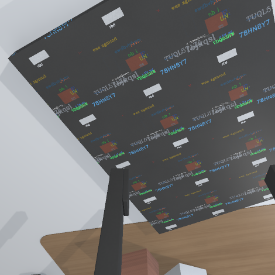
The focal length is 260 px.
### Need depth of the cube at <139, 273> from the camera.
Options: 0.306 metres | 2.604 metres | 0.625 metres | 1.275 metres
0.306 metres

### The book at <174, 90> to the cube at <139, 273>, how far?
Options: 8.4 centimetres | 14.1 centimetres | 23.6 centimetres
23.6 centimetres

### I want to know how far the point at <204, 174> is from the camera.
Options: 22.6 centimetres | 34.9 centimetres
22.6 centimetres

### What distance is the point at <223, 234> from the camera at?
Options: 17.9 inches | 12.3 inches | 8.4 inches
12.3 inches

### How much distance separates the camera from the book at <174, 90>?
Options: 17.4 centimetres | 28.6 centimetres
17.4 centimetres

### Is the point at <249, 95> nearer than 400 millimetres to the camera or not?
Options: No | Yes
Yes

